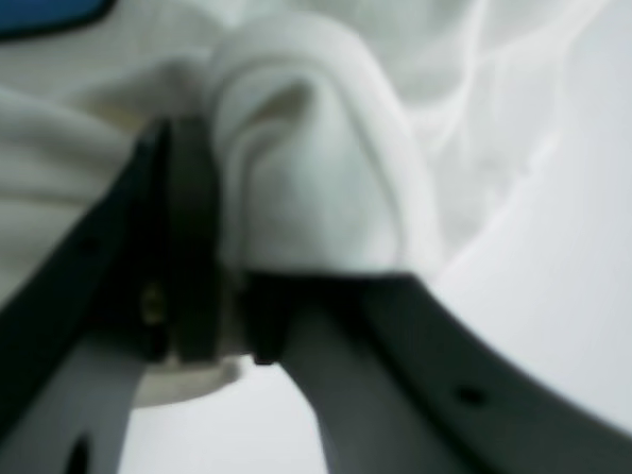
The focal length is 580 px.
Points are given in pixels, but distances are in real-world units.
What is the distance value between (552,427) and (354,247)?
3.5 centimetres

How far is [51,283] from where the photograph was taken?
0.07 m

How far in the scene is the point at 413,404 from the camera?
0.06 metres

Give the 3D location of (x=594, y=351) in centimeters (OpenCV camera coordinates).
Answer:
(9.5, 3.9, 22.4)

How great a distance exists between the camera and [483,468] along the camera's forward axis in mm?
54

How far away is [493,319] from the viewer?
207mm

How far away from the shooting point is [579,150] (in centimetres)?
19.6

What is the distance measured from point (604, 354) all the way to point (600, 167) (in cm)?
6.8

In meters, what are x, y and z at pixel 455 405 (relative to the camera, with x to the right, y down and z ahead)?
(0.013, 0.017, 0.062)

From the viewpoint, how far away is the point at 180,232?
0.294 feet

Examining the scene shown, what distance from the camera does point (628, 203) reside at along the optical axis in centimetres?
20.9

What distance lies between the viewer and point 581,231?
206mm

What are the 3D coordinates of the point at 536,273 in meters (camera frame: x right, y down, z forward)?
(0.071, 0.011, 0.206)

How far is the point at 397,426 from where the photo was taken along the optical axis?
6.8cm

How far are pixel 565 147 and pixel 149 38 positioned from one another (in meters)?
0.13
